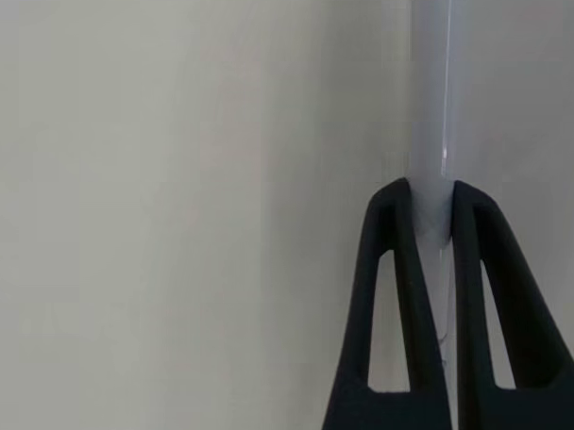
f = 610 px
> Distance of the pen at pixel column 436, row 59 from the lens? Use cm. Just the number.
11.0
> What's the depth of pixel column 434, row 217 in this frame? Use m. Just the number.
0.119
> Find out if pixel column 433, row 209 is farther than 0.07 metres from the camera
Yes.
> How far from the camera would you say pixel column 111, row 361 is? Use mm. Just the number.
162
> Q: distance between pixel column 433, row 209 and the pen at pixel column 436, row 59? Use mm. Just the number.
29
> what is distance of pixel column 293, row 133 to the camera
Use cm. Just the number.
13.1
